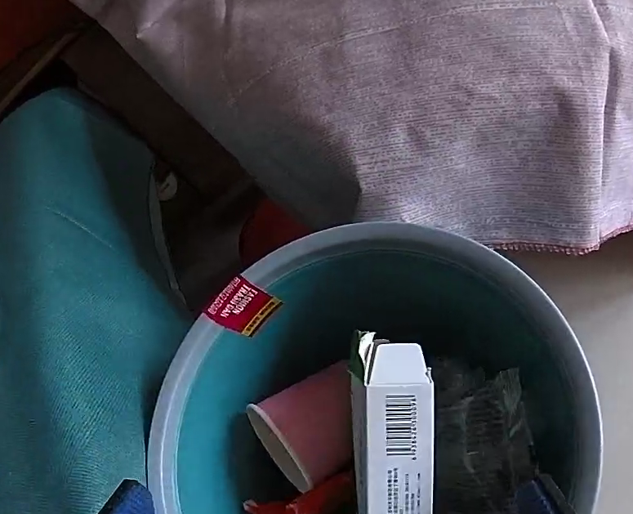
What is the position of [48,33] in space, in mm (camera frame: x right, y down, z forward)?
(-307, -274, 485)

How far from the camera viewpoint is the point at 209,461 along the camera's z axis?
0.922ft

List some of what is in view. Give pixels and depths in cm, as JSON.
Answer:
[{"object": "white-and-green medicine box", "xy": [397, 486], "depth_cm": 21.7}, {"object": "red label", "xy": [243, 306], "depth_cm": 28.4}, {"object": "dark crumpled wrapper", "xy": [479, 445], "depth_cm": 24.9}, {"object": "pink paper cup", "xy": [307, 425], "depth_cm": 28.1}, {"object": "teal cloth", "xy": [82, 331], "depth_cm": 27.9}, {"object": "red wrapper", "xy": [299, 511], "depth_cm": 25.7}]

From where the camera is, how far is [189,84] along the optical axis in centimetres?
38.3

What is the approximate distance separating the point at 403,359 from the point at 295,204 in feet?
0.592

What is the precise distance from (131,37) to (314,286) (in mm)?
334

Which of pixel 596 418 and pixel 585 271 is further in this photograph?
pixel 585 271

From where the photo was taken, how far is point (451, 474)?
25.3 centimetres

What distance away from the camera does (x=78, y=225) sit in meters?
0.364

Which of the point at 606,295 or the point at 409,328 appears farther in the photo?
the point at 606,295

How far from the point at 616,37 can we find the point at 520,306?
0.172 meters

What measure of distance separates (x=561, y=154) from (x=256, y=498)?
0.282 metres

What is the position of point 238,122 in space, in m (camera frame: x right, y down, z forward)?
(-0.055, -0.097, 0.346)

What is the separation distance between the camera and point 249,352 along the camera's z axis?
306mm

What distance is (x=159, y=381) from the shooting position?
311 mm

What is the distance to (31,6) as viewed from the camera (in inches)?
18.54

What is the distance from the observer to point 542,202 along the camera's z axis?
26.5 centimetres

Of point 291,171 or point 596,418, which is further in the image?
point 291,171
